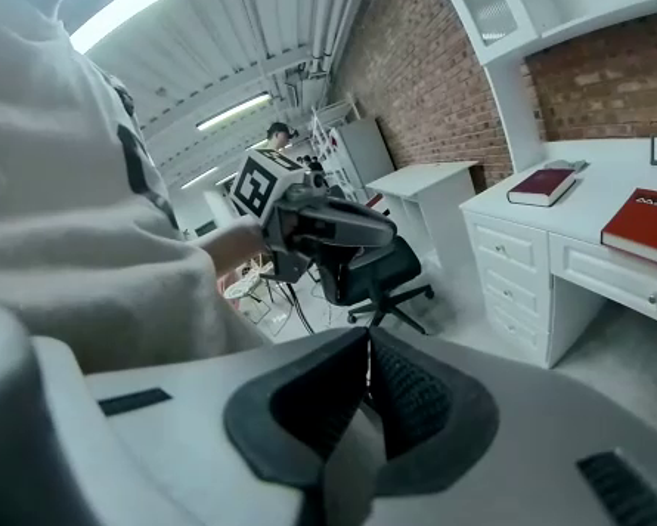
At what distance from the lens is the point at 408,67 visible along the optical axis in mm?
1346

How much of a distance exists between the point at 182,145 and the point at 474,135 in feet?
15.686

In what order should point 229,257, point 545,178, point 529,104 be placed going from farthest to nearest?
point 529,104, point 545,178, point 229,257

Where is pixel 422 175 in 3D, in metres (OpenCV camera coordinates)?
(0.746, -0.694, 1.593)

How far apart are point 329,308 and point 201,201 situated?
3984 mm

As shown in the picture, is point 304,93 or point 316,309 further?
point 304,93

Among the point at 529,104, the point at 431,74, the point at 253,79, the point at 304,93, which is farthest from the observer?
the point at 304,93

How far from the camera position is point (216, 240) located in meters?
0.307

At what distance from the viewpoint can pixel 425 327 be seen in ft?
4.356

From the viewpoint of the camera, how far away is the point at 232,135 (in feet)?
13.226

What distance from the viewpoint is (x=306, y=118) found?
13.396 feet

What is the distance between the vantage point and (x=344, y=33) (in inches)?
70.50

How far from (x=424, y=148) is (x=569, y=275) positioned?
6.208 ft

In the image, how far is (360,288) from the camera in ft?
3.838

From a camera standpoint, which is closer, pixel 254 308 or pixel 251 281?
pixel 251 281

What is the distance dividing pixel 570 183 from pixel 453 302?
40.35 inches

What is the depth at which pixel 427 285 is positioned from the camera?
4.888ft

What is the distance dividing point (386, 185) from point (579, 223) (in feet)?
5.613

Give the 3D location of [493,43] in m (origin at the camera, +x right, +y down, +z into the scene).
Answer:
(0.584, -0.797, 0.441)

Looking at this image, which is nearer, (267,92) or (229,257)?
(229,257)

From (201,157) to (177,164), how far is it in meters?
0.531

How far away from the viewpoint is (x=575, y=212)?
0.379m

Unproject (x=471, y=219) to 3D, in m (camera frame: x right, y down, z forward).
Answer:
(0.552, -0.156, 0.749)
